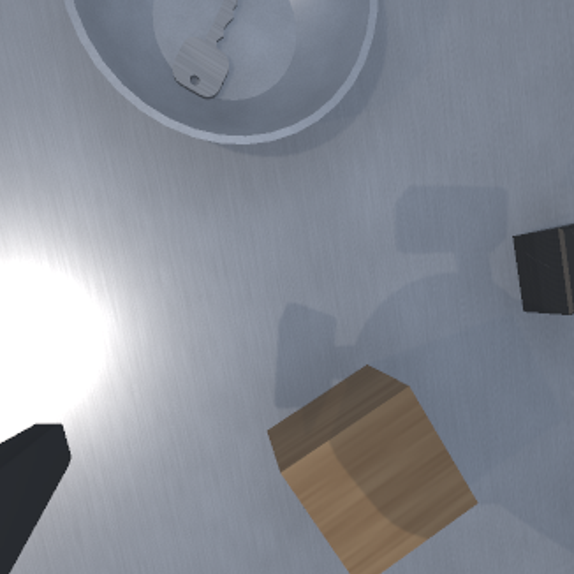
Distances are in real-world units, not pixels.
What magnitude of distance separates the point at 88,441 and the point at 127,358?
0.134ft

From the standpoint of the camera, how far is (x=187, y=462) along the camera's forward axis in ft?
0.776

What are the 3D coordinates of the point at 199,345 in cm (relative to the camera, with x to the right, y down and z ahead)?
(-3.9, 2.8, 23.8)

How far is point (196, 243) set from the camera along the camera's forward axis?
0.238 m

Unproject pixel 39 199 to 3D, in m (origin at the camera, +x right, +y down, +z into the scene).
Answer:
(-0.102, -0.034, 0.231)

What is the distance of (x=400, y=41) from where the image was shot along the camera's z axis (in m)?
0.251

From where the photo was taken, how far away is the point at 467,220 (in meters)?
0.254

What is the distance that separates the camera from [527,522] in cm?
25.8

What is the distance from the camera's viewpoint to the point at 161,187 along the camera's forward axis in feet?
0.777

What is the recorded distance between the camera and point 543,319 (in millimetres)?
260

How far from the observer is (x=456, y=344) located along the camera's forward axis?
0.832 ft
